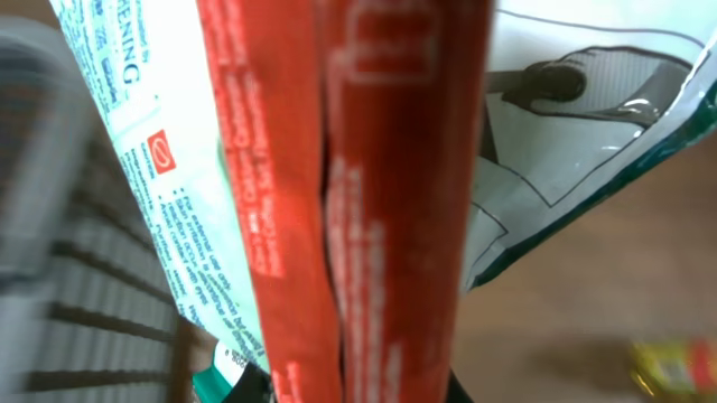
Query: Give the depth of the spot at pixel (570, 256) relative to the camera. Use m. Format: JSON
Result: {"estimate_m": 0.474}
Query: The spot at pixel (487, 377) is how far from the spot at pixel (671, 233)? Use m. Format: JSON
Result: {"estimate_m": 0.334}
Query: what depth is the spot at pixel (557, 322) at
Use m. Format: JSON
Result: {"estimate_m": 0.437}
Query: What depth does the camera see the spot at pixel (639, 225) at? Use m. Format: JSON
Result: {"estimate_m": 0.496}
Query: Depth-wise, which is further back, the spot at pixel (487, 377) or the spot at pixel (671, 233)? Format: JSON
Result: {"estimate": "spot at pixel (671, 233)"}
